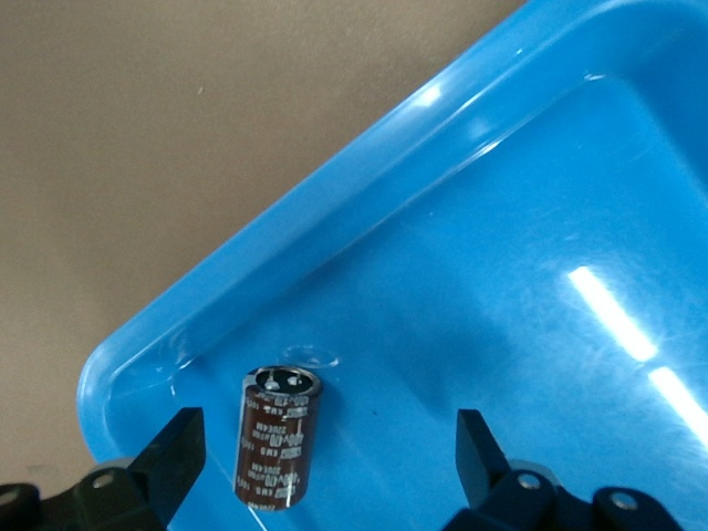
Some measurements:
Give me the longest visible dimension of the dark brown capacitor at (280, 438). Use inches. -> 2.1 inches
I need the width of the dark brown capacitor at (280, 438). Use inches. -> 1.1 inches
